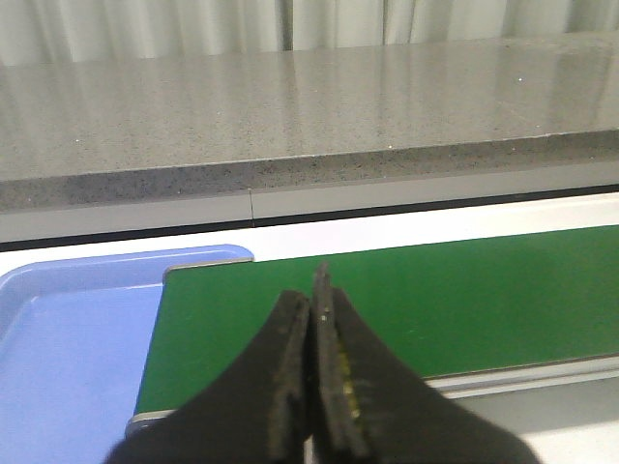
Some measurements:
> is the surface at (369, 343) further away than 0.2 m from cam
Nope
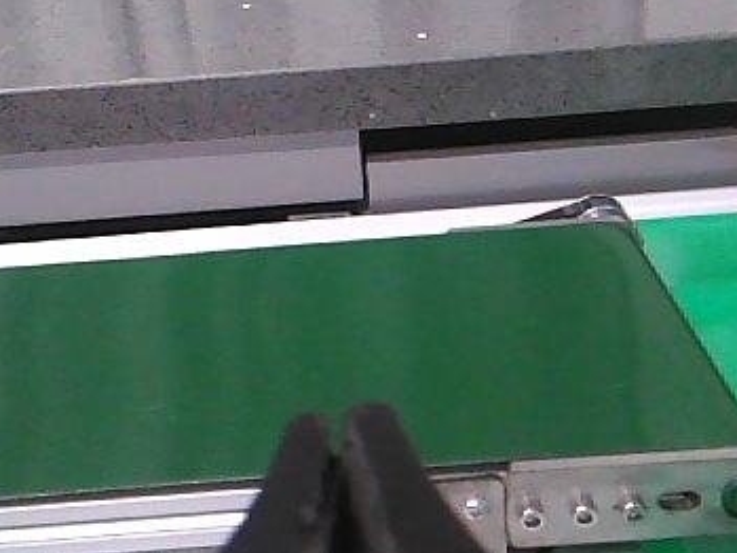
> is the surface at (488, 511) further away than 0.2 m from cam
Yep
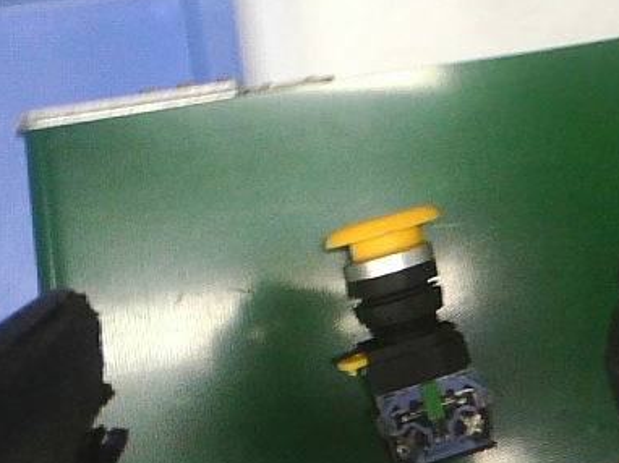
> is the surface at (10, 334) further away than 0.07 m from cam
Yep
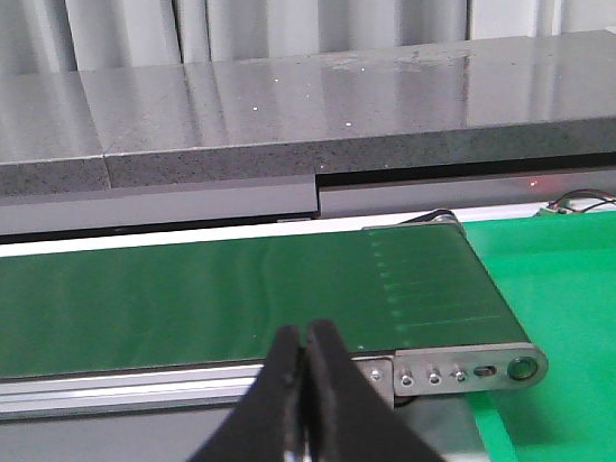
> is the surface at (392, 459) further away than 0.04 m from cam
Yep
